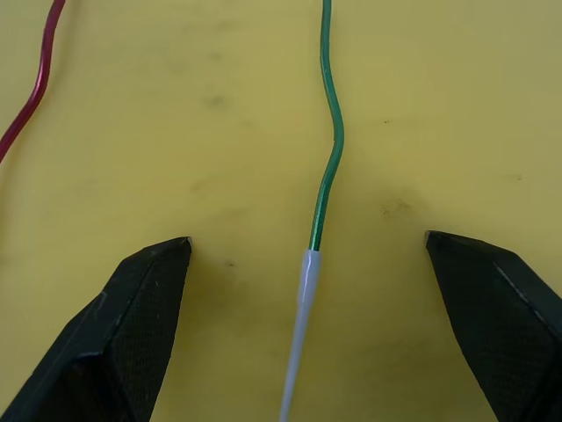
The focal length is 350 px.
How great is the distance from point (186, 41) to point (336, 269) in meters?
0.100

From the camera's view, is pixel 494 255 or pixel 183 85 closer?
pixel 494 255

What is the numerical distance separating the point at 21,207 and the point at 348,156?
10.8 centimetres

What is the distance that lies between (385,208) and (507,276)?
4.4 cm

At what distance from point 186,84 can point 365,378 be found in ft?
0.367

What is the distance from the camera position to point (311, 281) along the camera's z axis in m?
0.100

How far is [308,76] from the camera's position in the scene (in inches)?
4.79

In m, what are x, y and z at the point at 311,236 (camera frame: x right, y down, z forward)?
(0.009, 0.007, 0.102)

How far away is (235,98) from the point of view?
4.75 inches

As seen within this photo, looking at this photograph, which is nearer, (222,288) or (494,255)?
(494,255)

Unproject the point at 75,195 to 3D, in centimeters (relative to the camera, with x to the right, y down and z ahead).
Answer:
(-6.8, -0.5, 11.1)

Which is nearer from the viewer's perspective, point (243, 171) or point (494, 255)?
point (494, 255)

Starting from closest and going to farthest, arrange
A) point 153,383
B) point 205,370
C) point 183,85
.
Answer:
1. point 153,383
2. point 205,370
3. point 183,85

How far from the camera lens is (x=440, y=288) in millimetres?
94

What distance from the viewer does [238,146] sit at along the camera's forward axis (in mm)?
115

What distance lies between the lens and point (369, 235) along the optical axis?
4.17 inches

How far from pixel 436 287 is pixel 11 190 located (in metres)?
0.139

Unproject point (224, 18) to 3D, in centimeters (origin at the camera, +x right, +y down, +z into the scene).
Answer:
(-2.2, -7.4, 13.1)

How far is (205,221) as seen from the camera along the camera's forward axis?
4.25 inches

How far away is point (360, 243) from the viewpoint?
10.5cm

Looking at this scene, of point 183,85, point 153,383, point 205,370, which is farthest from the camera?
point 183,85

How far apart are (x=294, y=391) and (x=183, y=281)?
4.3 centimetres

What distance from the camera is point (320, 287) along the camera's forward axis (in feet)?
0.331
